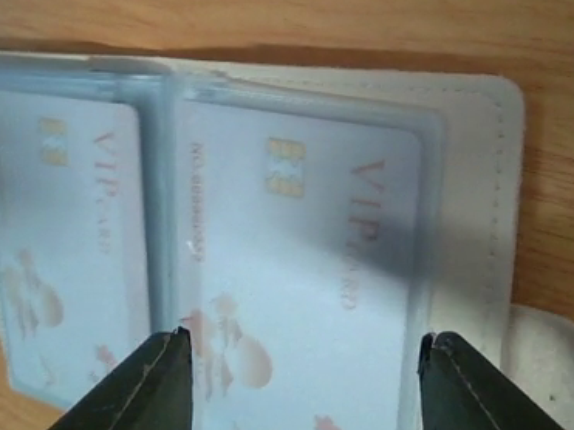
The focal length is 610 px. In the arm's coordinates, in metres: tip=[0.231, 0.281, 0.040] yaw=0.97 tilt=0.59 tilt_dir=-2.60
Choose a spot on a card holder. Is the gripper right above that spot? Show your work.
Card holder: pixel (331, 208)
Going straight down, the gripper lands at: (373, 302)
Gap right in the picture ≈ -0.010 m
Gap up in the picture ≈ 0.018 m
Picture right, in the arm's axes = (cos(yaw), sin(yaw)) = (cos(0.97), sin(0.97)) = (0.565, 0.825)
Picture up, in the arm's axes = (-sin(yaw), cos(yaw)) = (-0.825, 0.565)
Move = gap right × picture right + gap up × picture up = -0.010 × (0.565, 0.825) + 0.018 × (-0.825, 0.565) = (-0.020, 0.002) m
New position = tip + move = (0.231, 0.281) + (-0.020, 0.002) = (0.211, 0.283) m
Length of the move = √((-0.020)² + 0.002²) = 0.02010 m
Lined up (within 0.02 m)? 0.02010 ≥ 0.02, so no
